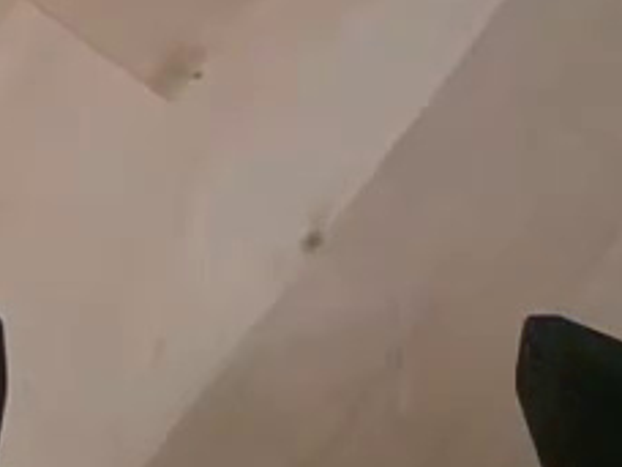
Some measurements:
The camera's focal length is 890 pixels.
**Question:** Estimate the real-world distance between the spot at (238,443) and the spot at (582,249). I need it in centimetres.
**Answer:** approximately 8.2 cm

**Question:** How far apart are the spot at (61,438) and the spot at (268,394) in real space, point to point in centimetres?
**Answer:** approximately 4.7 cm

**Question:** How far away from the viewer does the spot at (12,135) sit in centimetres?
**Answer:** approximately 20.3 cm

**Question:** Distance of the spot at (538,189) from camera < 26 cm? (yes/no)
**Answer:** yes

**Question:** The spot at (268,394) — depth in centimetres?
**Answer:** approximately 19.1 cm

**Question:** If I drew a straight line from the spot at (12,135) to the spot at (473,318), how long would it be in centimetres?
**Answer:** approximately 11.3 cm

**Question:** The spot at (582,249) is how far from the camera in centimetres?
**Answer:** approximately 19.2 cm

**Question:** Is the spot at (473,318) less than 8 cm away from where the picture was taken? (yes/no)
**Answer:** no

